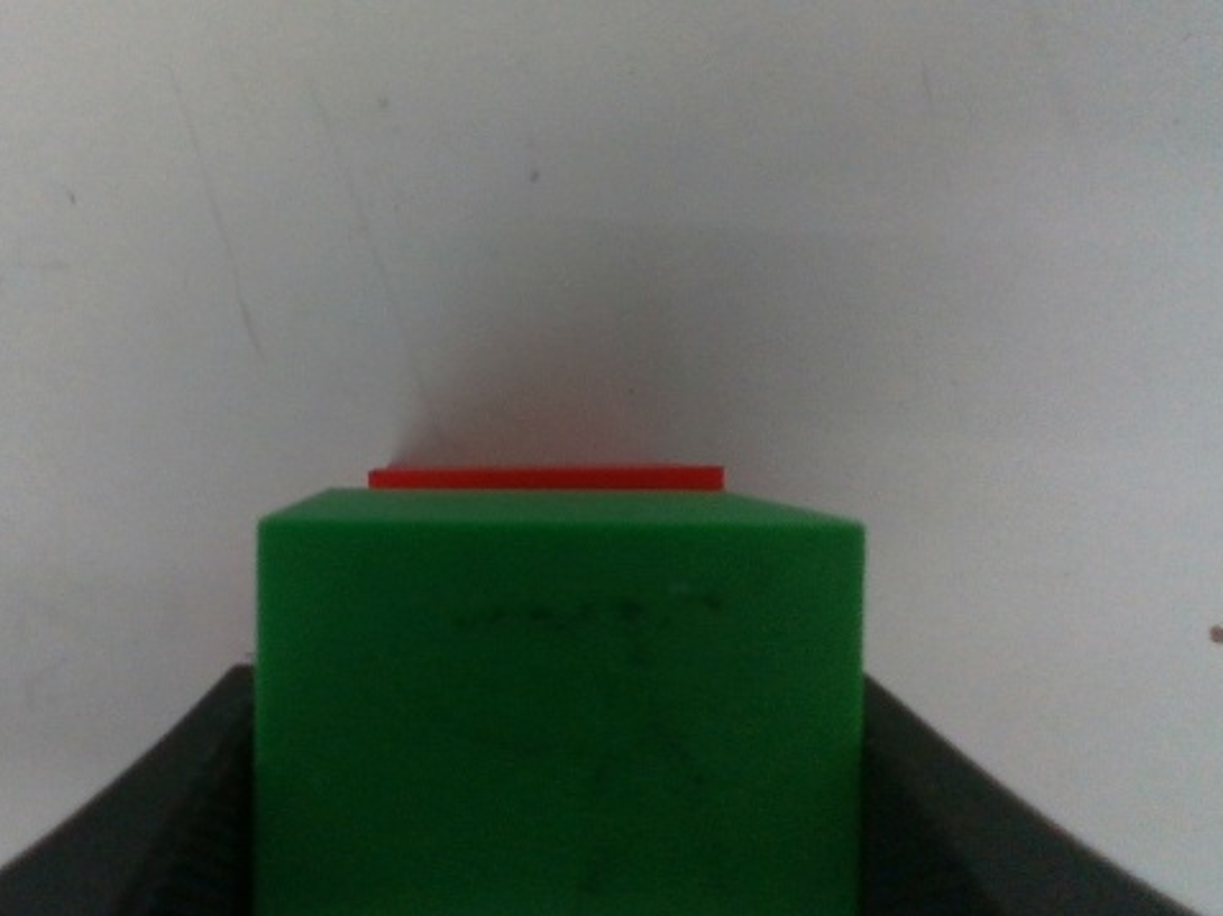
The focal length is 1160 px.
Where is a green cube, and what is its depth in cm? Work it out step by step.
Pixel: (561, 661)
Edges: (257, 706), (860, 706)
Apparent size = 860 - 257 = 603 px
True size: about 5.2 cm
Depth = focal length * true size / apparent size = 1160 * 5.2 / 603 = 10.0 cm
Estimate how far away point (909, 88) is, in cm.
20.8
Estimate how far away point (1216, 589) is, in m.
0.213
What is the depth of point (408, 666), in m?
0.099
